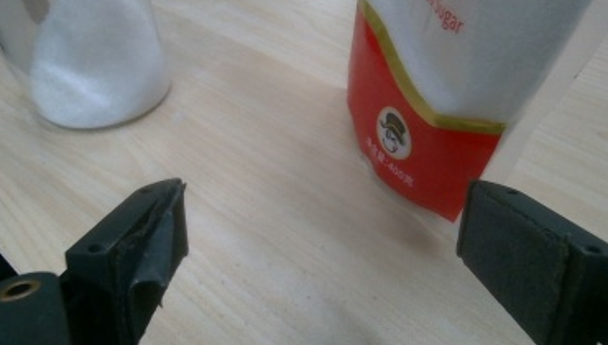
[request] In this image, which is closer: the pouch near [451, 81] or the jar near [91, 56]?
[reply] The pouch.
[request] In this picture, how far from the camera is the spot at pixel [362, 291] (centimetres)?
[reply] 14.6 cm.
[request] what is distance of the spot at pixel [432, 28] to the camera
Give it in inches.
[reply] 4.8 in.
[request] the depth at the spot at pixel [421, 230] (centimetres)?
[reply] 16.6 cm.
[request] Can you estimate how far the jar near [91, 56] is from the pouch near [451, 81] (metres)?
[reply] 0.159 m.
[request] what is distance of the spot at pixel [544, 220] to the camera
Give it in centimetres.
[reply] 7.5 cm.
